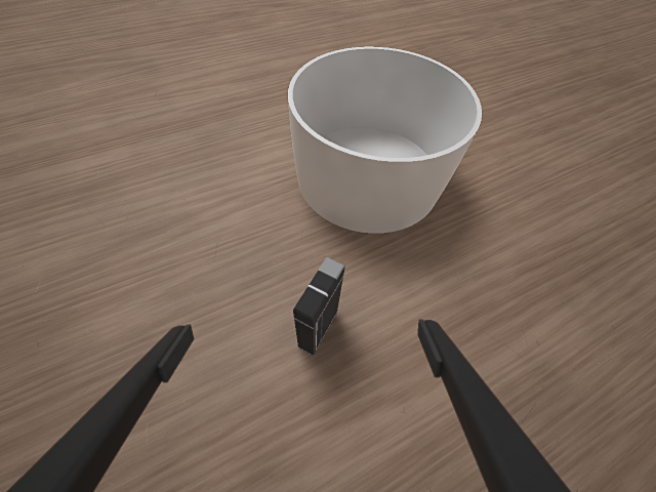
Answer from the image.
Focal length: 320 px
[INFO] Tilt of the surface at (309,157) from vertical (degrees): 2
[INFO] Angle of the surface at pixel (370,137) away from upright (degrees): 90
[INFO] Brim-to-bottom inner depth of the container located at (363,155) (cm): 6
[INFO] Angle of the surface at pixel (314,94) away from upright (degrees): 2
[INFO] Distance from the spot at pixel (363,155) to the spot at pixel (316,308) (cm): 8
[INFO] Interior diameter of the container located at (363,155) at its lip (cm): 11
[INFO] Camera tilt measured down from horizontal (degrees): 57
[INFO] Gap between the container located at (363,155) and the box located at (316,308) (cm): 6
